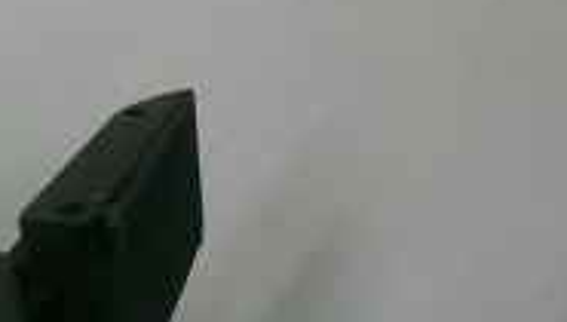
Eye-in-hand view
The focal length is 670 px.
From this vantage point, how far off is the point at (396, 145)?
19.3 cm.
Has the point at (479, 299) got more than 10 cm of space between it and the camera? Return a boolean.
True
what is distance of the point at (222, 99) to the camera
19.3 cm.
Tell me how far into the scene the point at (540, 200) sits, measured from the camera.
19.1 cm.
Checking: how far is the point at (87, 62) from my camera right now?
19.2 cm.
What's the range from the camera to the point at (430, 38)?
21.8 cm.
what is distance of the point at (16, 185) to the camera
17.0 cm.
